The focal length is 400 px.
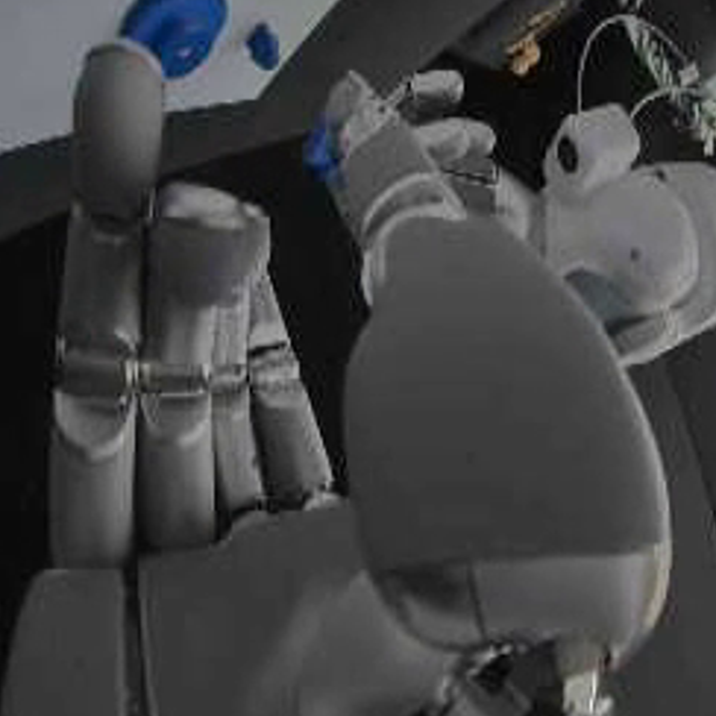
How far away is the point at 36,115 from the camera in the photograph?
0.479ft

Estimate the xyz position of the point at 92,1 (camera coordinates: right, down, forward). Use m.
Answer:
(-0.114, -0.118, 0.115)

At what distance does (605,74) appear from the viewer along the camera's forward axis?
6.434 ft

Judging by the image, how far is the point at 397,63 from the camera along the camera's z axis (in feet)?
1.675

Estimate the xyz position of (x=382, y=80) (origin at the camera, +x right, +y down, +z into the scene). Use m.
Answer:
(0.042, -0.339, 0.543)

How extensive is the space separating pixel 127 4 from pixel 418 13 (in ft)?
1.198

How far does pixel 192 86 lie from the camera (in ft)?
0.759

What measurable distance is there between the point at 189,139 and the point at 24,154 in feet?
0.555

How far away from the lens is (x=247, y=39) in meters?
0.220

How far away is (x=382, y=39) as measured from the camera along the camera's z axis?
1.304 feet

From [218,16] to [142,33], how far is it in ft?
0.137

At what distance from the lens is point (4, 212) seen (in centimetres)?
19.8

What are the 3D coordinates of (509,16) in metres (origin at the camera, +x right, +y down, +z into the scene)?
(0.587, -0.997, 1.182)

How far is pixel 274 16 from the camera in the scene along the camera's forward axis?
22.1cm

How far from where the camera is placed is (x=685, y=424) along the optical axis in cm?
178.4
